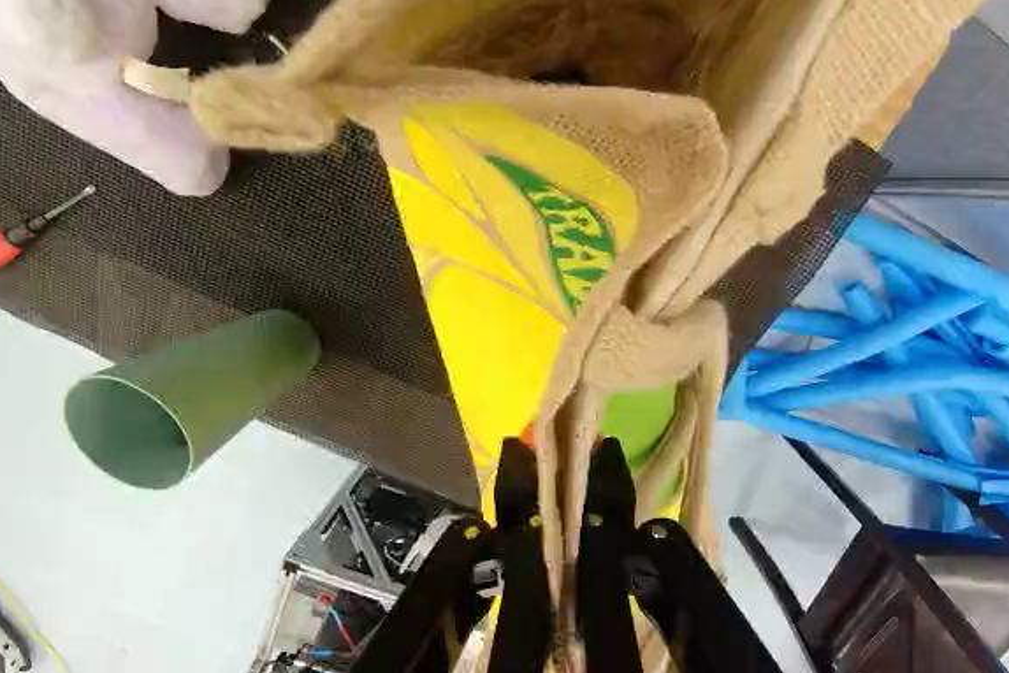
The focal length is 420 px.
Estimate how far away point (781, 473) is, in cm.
123.7
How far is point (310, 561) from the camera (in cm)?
62.9
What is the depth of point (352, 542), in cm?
71.7
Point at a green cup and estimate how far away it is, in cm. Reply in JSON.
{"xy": [150, 419], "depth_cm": 30.9}
